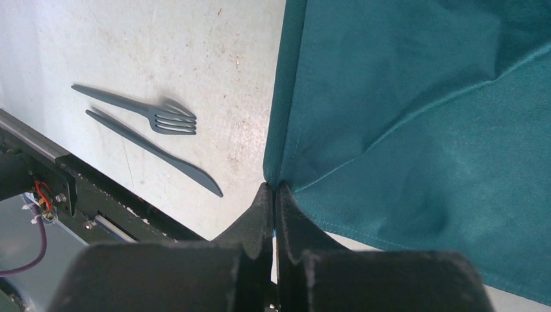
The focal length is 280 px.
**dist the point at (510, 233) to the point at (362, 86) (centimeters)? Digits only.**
12.4

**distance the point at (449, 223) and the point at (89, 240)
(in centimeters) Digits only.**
46.6

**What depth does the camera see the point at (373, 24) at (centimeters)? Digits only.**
16.1

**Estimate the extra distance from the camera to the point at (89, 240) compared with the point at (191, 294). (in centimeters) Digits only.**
38.6

